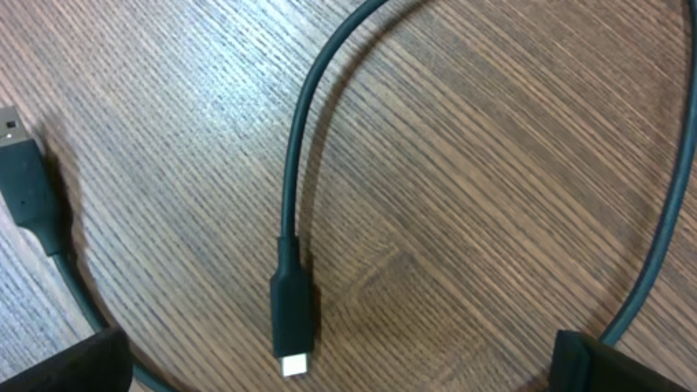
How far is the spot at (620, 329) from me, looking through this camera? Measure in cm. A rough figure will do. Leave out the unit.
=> 13
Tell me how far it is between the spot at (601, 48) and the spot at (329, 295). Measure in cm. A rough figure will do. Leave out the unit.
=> 11
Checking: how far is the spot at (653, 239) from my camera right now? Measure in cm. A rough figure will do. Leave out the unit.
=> 13
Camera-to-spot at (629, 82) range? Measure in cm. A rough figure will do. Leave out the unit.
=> 14
